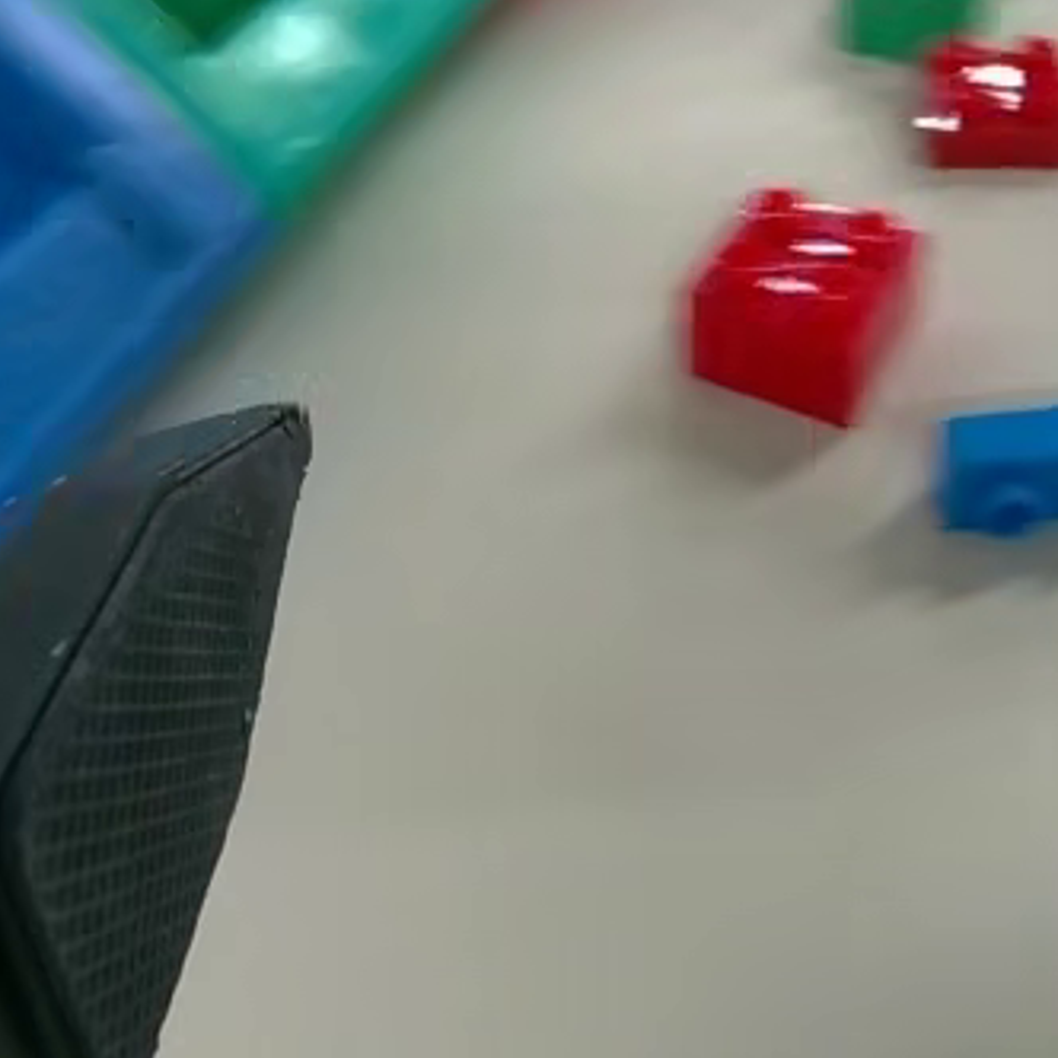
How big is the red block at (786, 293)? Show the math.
Real size ~ 3.6 cm
Edge pixels: (702, 264), (901, 333)
Size in pixels = sqrt((901 - 702)**2 + (333 - 264)**2) = 211 px
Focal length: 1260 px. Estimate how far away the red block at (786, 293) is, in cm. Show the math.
Depth = focal length * real size / size in pixels = 1260 * 3.6 / 211 = 21.5 cm
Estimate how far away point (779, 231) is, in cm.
21.2
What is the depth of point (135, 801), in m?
0.068
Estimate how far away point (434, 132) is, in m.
0.282
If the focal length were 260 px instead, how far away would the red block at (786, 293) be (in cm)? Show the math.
Depth = focal length * real size / size in pixels = 260 * 3.6 / 211 = 4.4 cm
